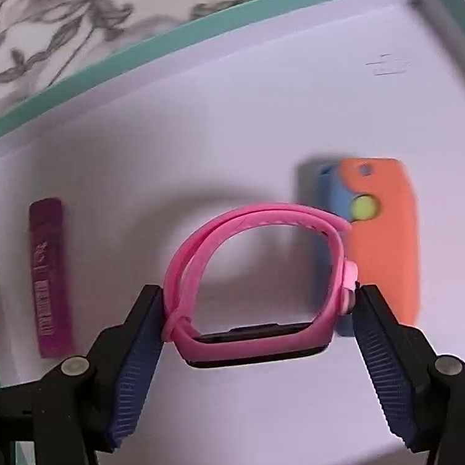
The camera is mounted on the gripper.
**Would you mind estimating how wide the pink watch @ (x=250, y=343) is?**
2.5in.

**Measure the straight-line distance from the tray @ (x=215, y=115) to the pink watch @ (x=250, y=343).**
4.5in.

**What's the camera depth reading for the tray @ (x=215, y=115)?**
7.2in.

